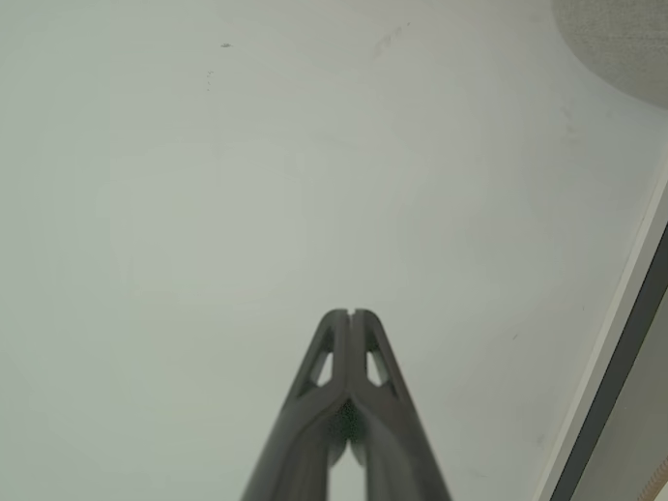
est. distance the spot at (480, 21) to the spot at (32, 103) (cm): 48.3
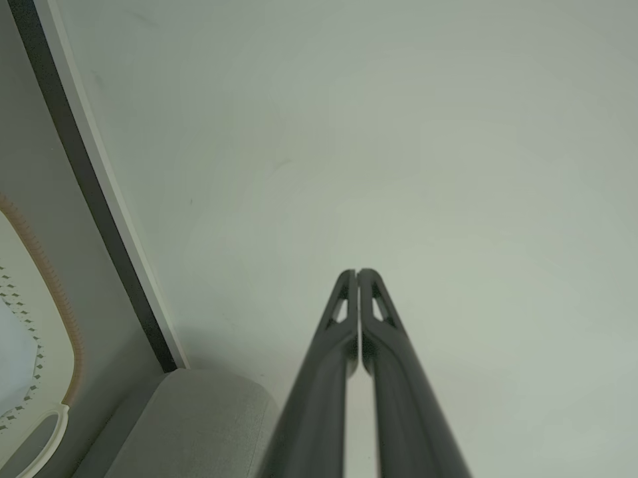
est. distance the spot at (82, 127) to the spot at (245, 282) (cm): 38.3
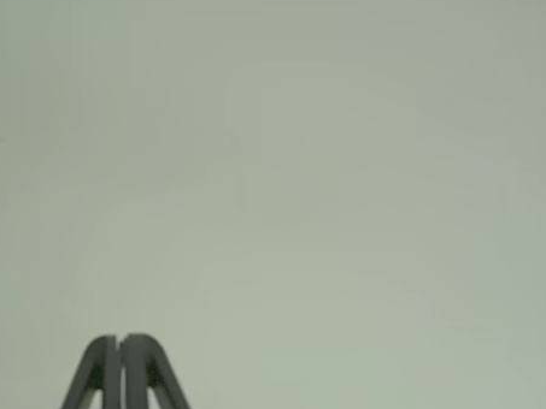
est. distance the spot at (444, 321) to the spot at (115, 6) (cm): 47.4
